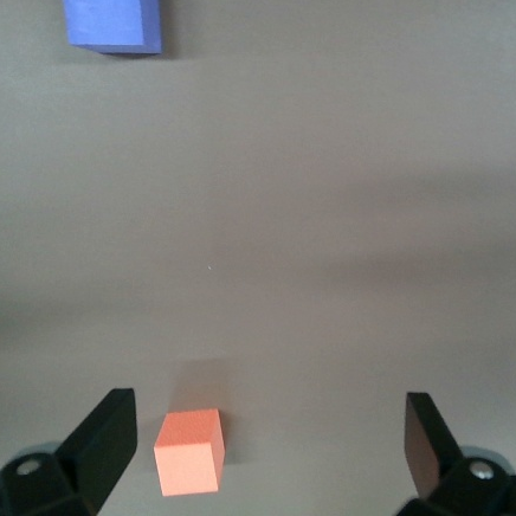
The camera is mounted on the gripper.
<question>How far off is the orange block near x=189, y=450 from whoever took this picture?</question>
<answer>481 millimetres</answer>
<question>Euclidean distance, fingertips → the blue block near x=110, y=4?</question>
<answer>342 millimetres</answer>
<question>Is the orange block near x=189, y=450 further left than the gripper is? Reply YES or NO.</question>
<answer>YES</answer>
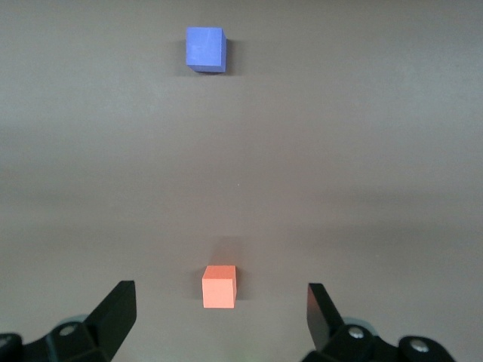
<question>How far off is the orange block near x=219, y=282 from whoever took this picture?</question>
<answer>568 millimetres</answer>
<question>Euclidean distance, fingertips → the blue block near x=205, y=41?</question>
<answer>436 millimetres</answer>
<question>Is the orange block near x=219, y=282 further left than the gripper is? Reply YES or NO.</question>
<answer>YES</answer>
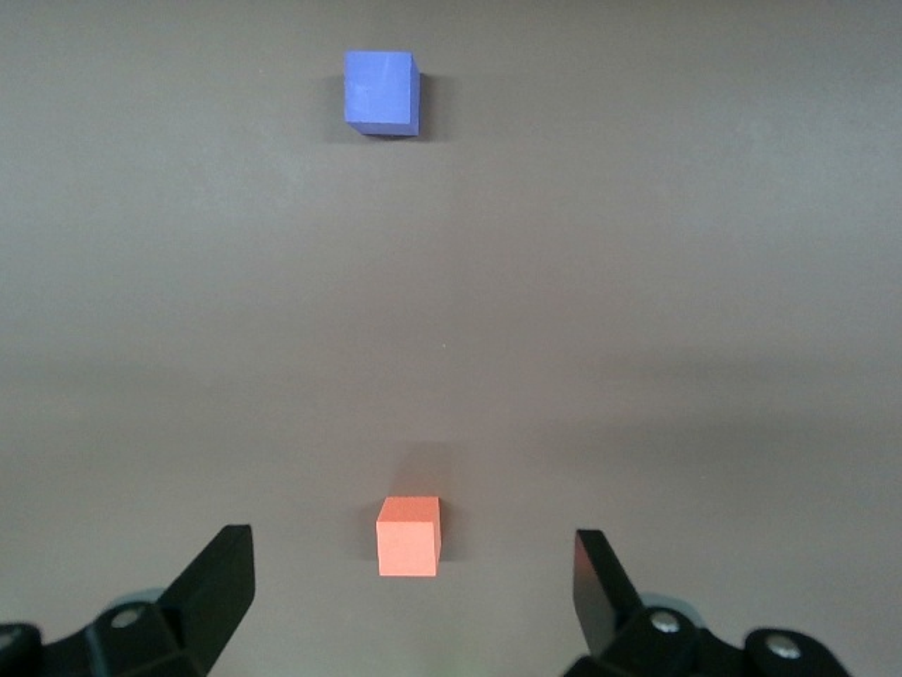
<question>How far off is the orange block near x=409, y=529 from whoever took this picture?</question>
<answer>568 millimetres</answer>
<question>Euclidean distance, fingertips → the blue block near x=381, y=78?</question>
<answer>436 millimetres</answer>
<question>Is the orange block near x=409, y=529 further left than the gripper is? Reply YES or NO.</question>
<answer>YES</answer>
